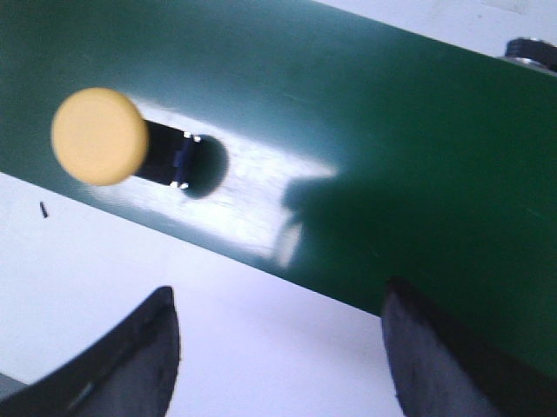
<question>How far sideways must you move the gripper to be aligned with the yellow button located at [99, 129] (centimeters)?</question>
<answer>left 6.8 cm</answer>
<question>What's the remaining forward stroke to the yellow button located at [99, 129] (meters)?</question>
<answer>roughly 0.058 m</answer>
